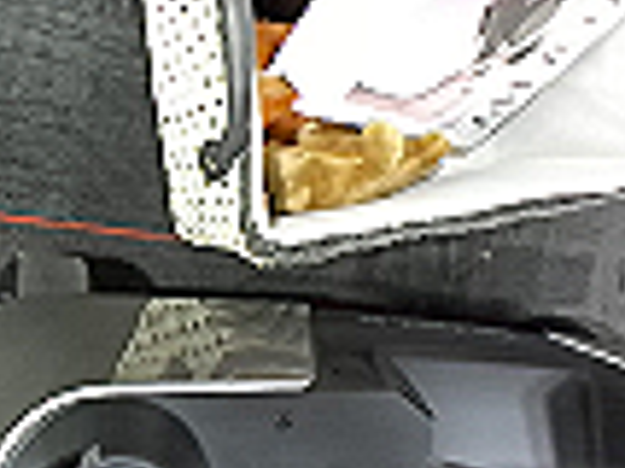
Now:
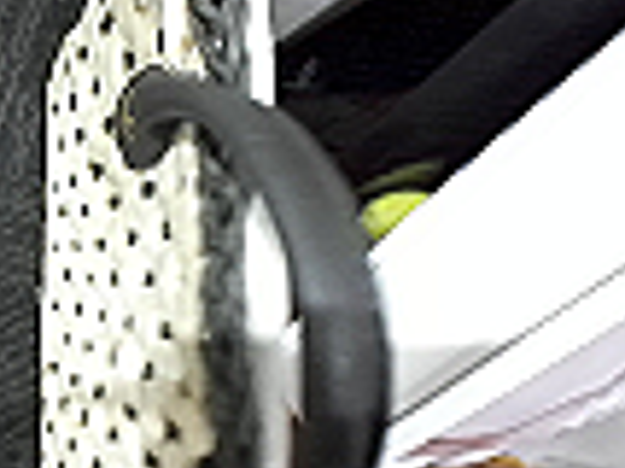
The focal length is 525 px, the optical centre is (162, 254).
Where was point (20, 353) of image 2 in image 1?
[144, 121]
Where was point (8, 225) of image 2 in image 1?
[126, 47]
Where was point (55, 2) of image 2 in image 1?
out of view
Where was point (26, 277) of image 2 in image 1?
[140, 77]
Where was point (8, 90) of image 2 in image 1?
out of view
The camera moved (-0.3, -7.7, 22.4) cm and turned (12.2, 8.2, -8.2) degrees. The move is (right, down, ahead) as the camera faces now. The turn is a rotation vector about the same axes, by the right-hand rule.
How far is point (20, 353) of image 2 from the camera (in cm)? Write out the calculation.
In image 1: (144, 121)
Lens distortion: small
Without the rotation = (144, 121) rotated by (-12.2, -8.2, 8.2) degrees = (81, 228)
Disparity in y = 228 - 353 = -125 px
Pixels from centre = 228 - 254 = -26 px
Depth = (focal length · move down - pixels from centre · move ahead) / disparity = (525 · (-7.7) - (-26) · 22.4) / (-125) = (-4042.5 - (-582.4)) / (-125) = -3460.1 / (-125) = 27.7 cm
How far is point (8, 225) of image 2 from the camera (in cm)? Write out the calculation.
In image 1: (126, 47)
Lens distortion: small
Without the rotation = (126, 47) rotated by (-12.2, -8.2, 8.2) degrees = (75, 157)
Disparity in y = 157 - 225 = -68 px
Pixels from centre = 157 - 254 = -97 px
Depth = (focal length · move down - pixels from centre · move ahead) / disparity = (525 · (-7.7) - (-97) · 22.4) / (-68) = (-4042.5 - (-2172.8)) / (-68) = -1869.7 / (-68) = 27.5 cm
